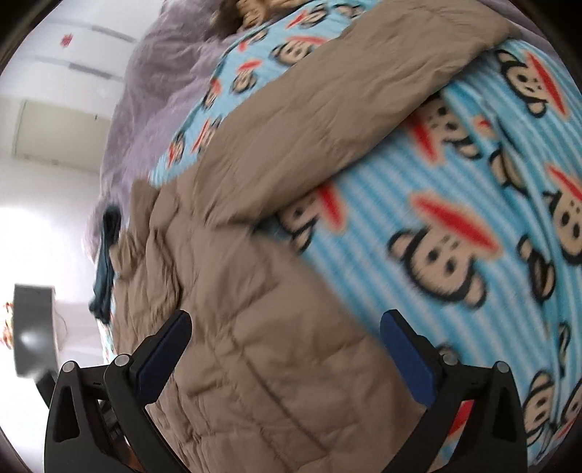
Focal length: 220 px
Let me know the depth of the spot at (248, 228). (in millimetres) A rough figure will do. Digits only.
213
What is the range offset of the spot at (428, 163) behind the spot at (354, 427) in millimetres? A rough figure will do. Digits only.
27
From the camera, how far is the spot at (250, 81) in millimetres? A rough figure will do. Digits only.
293
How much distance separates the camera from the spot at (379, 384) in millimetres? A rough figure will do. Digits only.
125
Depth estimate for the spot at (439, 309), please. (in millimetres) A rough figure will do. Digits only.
132
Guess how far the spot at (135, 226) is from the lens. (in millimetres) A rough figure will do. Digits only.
365
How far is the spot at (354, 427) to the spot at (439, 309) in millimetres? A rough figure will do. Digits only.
109
